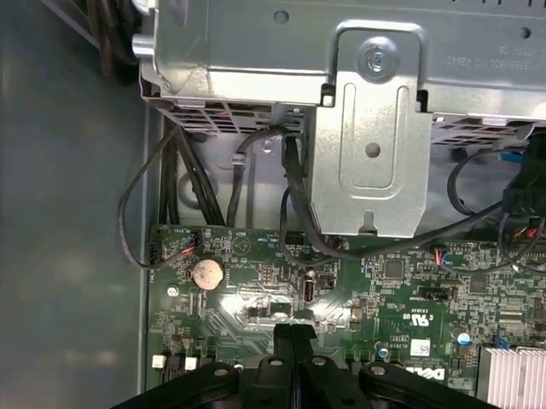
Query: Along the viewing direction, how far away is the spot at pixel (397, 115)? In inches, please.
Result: 5.5in
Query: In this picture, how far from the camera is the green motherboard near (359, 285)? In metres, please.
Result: 0.227m
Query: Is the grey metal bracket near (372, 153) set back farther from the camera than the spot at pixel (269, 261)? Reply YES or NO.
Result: NO
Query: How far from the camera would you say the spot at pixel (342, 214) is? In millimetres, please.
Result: 141mm
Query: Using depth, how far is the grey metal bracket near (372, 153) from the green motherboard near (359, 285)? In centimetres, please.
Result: 11.5cm
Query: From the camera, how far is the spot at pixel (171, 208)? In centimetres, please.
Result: 23.6cm
